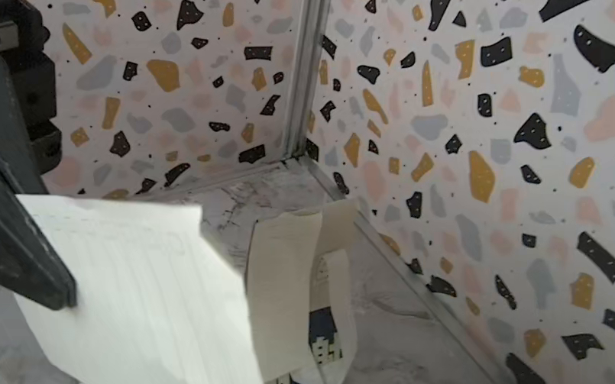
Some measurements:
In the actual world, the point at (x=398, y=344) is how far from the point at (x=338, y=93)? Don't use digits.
Thirty-nine centimetres
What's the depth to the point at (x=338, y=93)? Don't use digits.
Eighty-six centimetres
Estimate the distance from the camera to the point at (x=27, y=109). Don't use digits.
Eighteen centimetres
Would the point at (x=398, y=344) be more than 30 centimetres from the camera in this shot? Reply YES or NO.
YES
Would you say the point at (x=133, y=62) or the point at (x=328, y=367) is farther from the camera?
The point at (x=133, y=62)
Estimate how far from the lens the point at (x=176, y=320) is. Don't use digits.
Twelve centimetres
